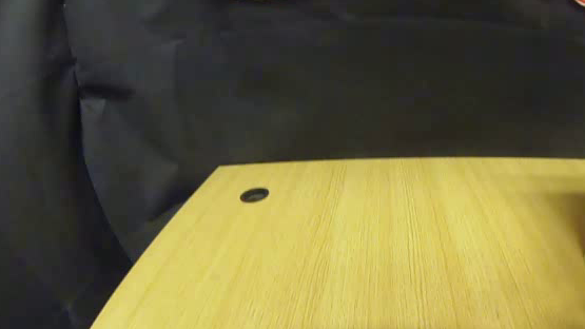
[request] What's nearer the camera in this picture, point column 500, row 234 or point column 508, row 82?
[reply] point column 500, row 234
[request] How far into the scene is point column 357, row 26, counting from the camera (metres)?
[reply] 0.464 m
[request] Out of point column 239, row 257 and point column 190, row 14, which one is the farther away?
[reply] point column 190, row 14
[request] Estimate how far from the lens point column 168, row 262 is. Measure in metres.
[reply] 0.417 m
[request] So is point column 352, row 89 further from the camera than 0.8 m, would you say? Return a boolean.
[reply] false
